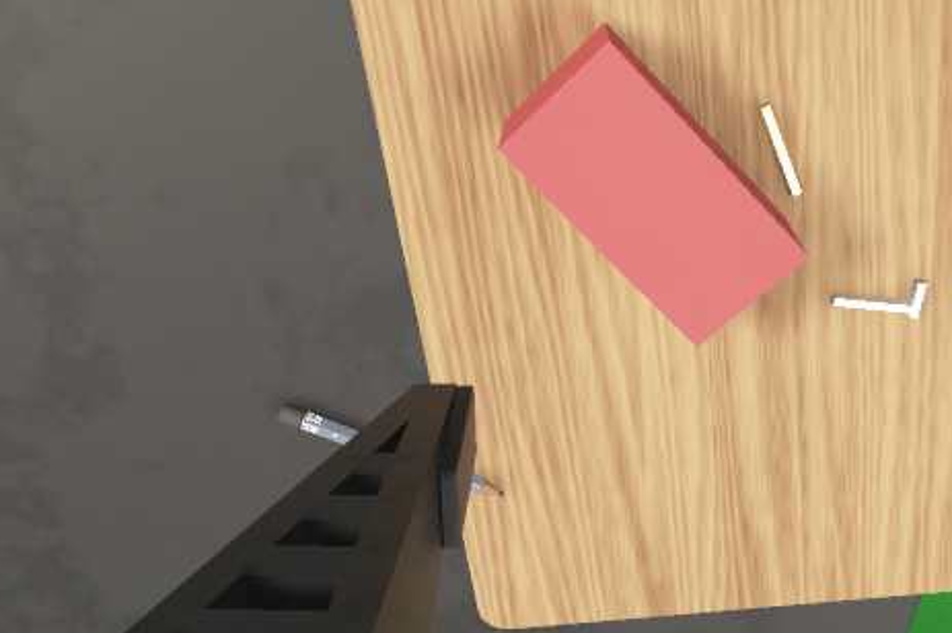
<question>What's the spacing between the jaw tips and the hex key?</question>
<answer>Approximately 33.3 centimeters</answer>
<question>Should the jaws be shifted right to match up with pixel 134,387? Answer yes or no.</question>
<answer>No</answer>
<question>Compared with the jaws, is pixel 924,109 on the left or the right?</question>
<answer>Right</answer>
